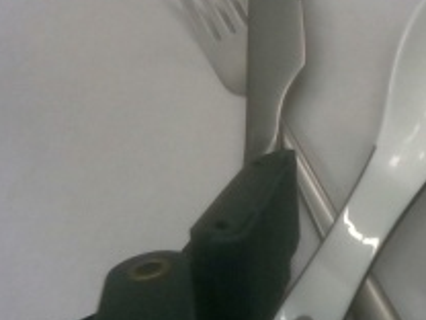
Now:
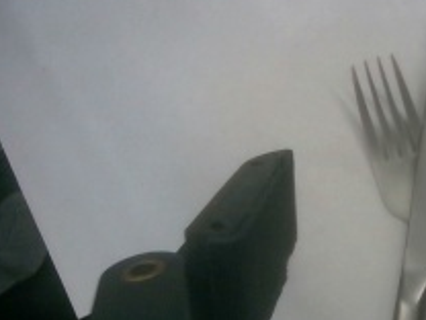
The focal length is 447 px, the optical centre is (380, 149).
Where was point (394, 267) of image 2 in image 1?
[242, 146]
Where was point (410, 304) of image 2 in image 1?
hidden
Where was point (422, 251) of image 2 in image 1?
[265, 111]
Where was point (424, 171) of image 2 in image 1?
[257, 32]
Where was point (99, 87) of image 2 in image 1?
out of view
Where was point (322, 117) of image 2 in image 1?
[144, 17]
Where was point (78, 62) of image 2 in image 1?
out of view
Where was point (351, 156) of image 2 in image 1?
[180, 48]
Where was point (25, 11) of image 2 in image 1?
out of view
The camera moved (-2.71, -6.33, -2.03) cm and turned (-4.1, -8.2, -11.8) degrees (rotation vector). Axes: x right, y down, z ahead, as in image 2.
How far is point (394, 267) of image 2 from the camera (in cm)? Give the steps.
Match in image 1: (242, 146)
Lens distortion: small
Without the rotation = (242, 146) rotated by (4.1, 8.2, 11.8) degrees = (315, 94)
Disparity in y = 94 - 267 = -173 px
Pixels from centre = 94 - 149 = -55 px
Depth = (focal length * move down - pixels from centre * move ahead) / disparity = (447 * (-6.33) - (-55) * (-2.03)) / (-173) = (-2829.51 - 111.65) / (-173) = -2941.16 / (-173) = 17.0 cm
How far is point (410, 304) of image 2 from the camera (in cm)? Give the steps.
Match in image 1: hidden, so can't triangulate
Depth by eye ≈ 15.5 cm
